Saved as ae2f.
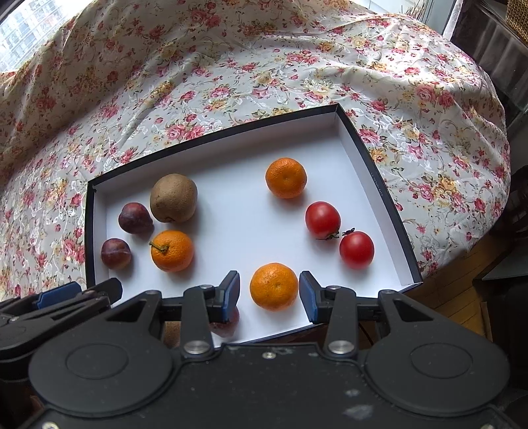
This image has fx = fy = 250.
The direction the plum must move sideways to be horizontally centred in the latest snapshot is right.
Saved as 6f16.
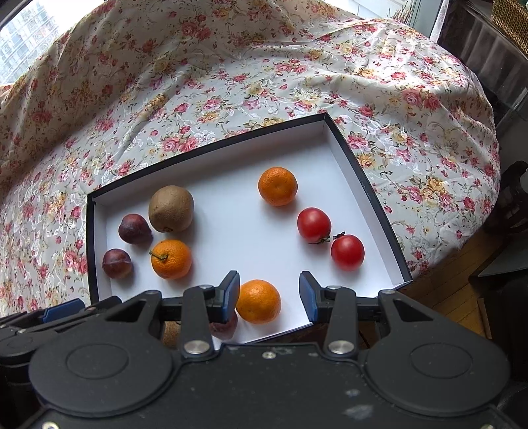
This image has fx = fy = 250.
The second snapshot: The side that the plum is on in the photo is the left.
